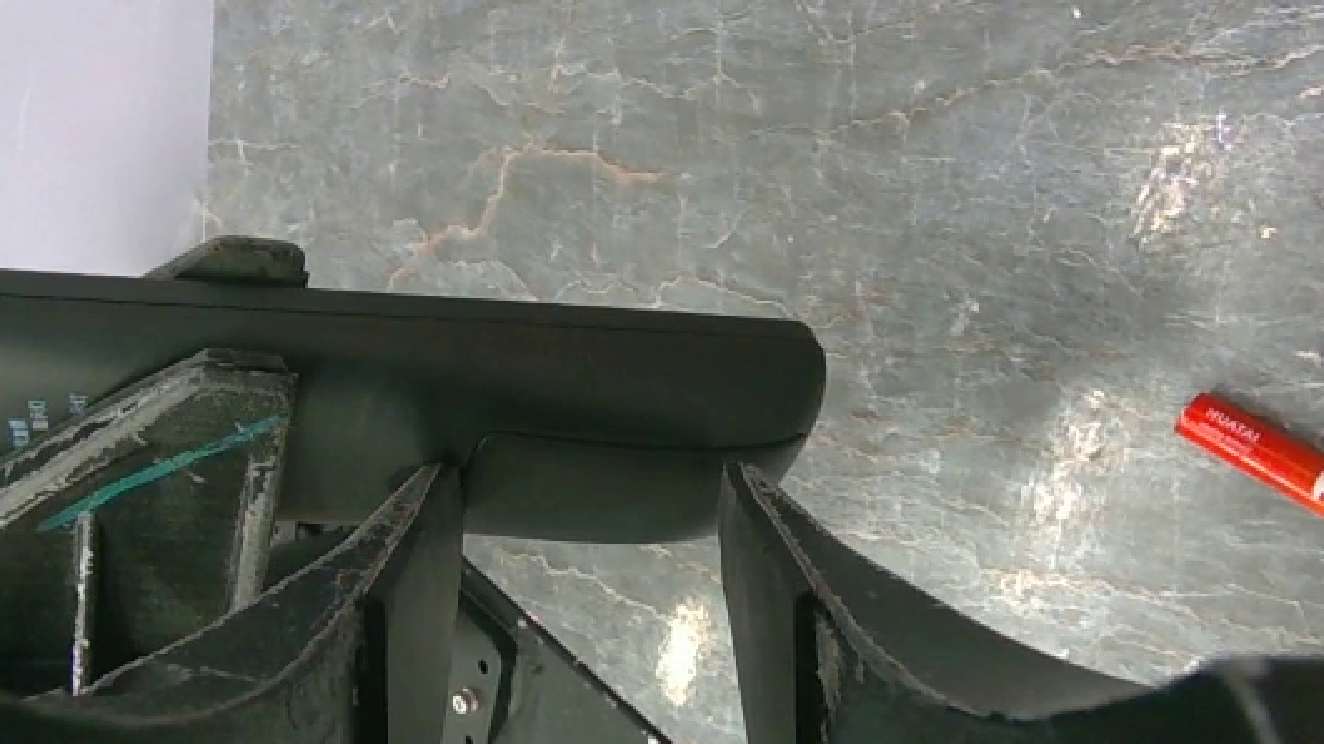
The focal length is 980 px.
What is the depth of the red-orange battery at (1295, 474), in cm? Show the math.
Actual span ≈ 1.2 cm
Edge pixels: (1284, 495), (1313, 442)
Span in the image = √((1313 − 1284)² + (495 − 442)²) = 60 px
Distance = focal length × actual span / span in the image = 980 × 1.2 / 60 = 19.6 cm
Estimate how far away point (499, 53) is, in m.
0.36
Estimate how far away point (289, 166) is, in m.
0.49
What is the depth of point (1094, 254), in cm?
22.1
